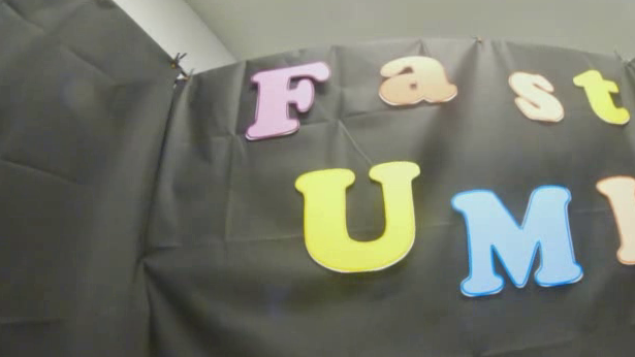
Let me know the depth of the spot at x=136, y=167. The spot at x=136, y=167 has a depth from the camera of 991 mm.
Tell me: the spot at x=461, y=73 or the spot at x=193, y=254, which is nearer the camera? The nearer to the camera, of the spot at x=461, y=73 and the spot at x=193, y=254, is the spot at x=193, y=254.
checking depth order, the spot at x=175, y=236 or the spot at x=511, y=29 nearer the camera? Weighing the spot at x=175, y=236 against the spot at x=511, y=29 for camera distance, the nearer is the spot at x=175, y=236.
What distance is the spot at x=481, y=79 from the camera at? Judging by eye, the spot at x=481, y=79 is 1075 mm from the camera.
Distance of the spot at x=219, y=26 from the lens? Relative to the camera, the spot at x=219, y=26 sits at a depth of 2578 mm.
